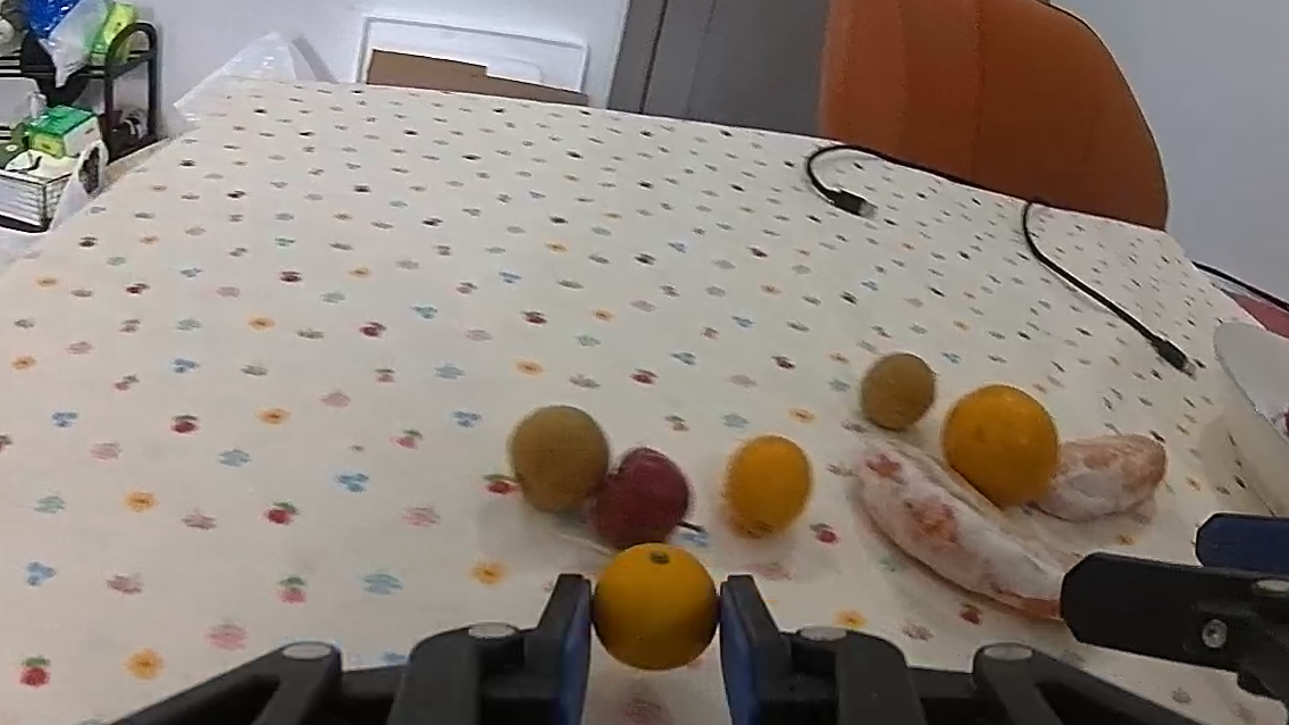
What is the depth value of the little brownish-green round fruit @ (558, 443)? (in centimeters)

It's 20.1 centimetres away.

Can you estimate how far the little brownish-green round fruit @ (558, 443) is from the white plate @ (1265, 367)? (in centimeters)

Roughly 38.2 centimetres.

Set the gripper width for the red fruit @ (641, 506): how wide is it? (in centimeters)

Around 2.1 centimetres across.

